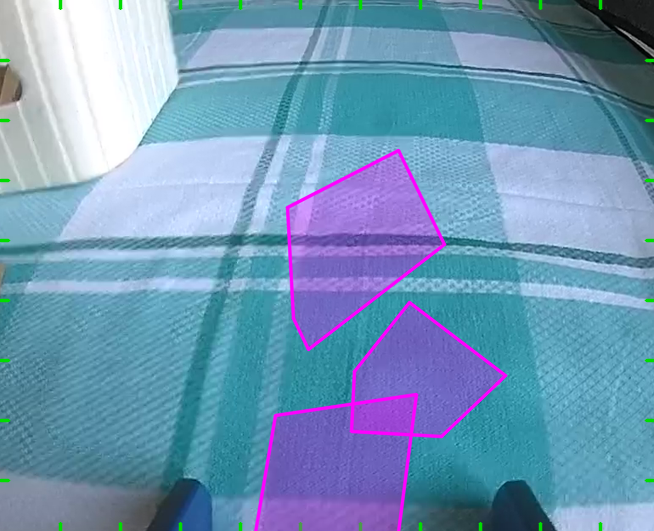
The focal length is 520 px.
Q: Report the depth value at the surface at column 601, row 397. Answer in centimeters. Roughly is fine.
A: 13
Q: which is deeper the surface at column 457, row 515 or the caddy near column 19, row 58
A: caddy near column 19, row 58
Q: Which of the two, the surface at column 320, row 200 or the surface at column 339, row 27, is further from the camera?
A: surface at column 339, row 27
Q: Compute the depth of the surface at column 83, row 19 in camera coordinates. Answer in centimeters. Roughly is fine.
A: 18
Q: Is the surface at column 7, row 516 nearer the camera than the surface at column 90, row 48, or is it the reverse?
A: surface at column 7, row 516
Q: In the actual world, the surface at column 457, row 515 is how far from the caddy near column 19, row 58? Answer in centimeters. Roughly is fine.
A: 22
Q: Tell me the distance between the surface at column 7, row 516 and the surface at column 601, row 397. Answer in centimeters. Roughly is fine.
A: 17
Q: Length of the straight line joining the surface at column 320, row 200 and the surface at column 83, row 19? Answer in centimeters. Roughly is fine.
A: 12
